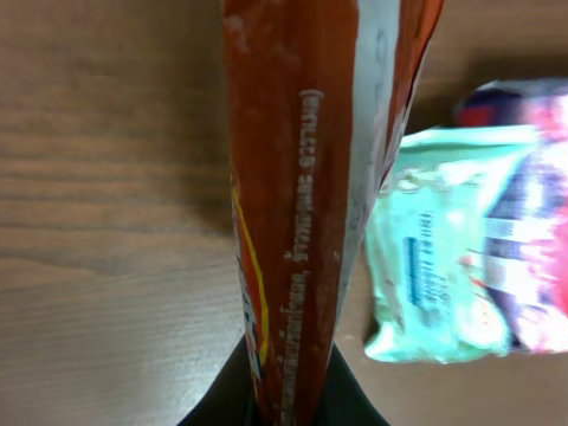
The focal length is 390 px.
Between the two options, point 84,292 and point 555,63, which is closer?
point 84,292

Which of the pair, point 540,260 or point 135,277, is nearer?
point 540,260

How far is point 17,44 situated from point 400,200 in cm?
19.7

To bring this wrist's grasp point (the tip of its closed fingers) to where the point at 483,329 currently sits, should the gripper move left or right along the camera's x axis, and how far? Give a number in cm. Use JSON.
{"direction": "right", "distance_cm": 9.2}

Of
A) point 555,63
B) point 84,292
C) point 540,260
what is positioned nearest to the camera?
point 540,260

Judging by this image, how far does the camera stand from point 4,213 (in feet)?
0.609

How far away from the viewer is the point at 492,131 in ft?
0.571

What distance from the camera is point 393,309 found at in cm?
20.0

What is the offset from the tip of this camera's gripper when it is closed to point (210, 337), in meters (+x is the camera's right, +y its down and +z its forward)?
(-0.039, 0.033, 0.112)

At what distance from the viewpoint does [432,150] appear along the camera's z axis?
7.15 inches

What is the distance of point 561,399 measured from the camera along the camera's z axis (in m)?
0.249

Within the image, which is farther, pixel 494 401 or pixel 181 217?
pixel 494 401

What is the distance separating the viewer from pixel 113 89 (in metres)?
0.191

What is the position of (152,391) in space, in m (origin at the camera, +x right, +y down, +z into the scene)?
(-0.070, 0.095, 0.203)

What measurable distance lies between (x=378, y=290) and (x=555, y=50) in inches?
7.19

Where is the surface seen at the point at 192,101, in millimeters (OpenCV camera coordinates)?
(-47, -58, 197)

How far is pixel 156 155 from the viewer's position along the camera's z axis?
0.196 metres

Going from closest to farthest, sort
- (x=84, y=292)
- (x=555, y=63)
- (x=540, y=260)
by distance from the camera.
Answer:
(x=540, y=260)
(x=84, y=292)
(x=555, y=63)

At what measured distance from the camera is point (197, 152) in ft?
0.655

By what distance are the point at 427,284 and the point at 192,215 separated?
0.122m

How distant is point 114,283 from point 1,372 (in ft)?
0.230

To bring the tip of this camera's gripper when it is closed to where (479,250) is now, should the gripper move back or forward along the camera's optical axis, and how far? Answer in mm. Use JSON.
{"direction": "forward", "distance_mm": 77}

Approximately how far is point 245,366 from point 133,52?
6.92 inches

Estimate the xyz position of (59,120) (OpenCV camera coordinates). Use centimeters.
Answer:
(-11.0, -4.6, 18.7)

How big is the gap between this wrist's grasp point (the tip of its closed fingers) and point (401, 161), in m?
0.122

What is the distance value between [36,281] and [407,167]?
19.1 centimetres

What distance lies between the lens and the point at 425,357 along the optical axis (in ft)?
0.661
